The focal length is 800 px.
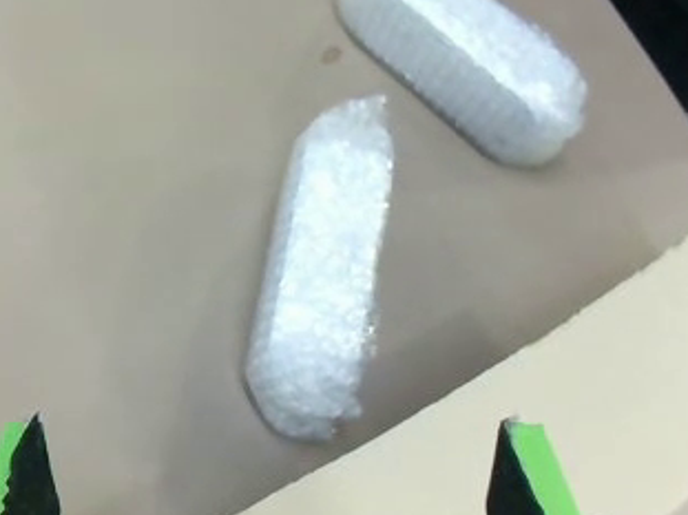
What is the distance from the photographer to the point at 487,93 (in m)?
0.482

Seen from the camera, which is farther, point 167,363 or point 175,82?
point 175,82

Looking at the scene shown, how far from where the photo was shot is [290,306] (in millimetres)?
396

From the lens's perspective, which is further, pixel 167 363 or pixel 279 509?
pixel 167 363

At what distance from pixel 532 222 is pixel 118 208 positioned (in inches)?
10.64

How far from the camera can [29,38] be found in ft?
1.607

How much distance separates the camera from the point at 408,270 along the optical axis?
0.501 meters

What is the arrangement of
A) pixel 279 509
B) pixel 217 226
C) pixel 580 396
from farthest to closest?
pixel 217 226, pixel 580 396, pixel 279 509

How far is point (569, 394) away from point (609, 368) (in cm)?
2.6

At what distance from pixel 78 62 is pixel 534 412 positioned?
0.353 metres

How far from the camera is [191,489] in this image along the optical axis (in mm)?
436

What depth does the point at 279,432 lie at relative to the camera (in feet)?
1.495

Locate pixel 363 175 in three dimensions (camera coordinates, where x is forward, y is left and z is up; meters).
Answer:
(0.425, -0.011, 0.043)

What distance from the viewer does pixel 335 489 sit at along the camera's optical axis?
0.329m

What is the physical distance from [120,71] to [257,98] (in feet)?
0.301

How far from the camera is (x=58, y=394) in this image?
0.433 meters

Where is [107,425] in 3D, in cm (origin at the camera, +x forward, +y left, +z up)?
(43.5, 13.2, -9.7)

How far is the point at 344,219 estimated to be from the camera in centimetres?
41.5

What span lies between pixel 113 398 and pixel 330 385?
0.135 m

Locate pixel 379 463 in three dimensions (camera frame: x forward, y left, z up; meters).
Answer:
(0.337, -0.016, -0.088)

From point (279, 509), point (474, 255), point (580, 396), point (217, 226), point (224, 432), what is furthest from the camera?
point (474, 255)

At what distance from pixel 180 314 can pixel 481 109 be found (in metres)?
0.226

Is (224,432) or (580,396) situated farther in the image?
(224,432)
